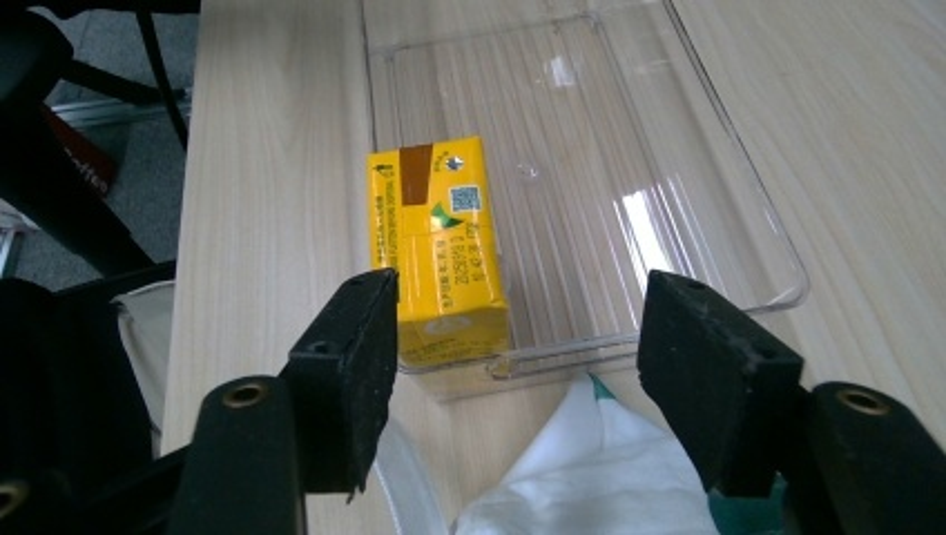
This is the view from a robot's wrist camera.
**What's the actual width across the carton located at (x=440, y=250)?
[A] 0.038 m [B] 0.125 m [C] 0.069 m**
[A] 0.038 m

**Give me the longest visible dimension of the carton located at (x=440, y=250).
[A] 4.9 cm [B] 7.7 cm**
[B] 7.7 cm

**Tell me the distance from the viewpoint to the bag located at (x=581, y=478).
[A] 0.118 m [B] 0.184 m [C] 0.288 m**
[B] 0.184 m

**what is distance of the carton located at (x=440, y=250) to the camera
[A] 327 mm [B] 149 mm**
[B] 149 mm

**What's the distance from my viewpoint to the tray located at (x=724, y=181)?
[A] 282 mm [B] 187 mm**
[A] 282 mm

